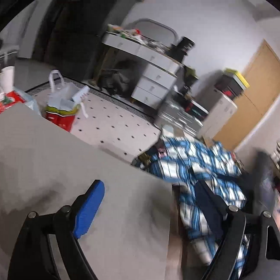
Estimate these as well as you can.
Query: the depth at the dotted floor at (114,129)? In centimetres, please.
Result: 109
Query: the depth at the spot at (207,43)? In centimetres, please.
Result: 127
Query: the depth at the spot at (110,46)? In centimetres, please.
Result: 115
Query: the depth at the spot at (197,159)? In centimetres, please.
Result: 48
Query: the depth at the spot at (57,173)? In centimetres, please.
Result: 17
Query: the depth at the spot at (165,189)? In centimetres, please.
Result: 25
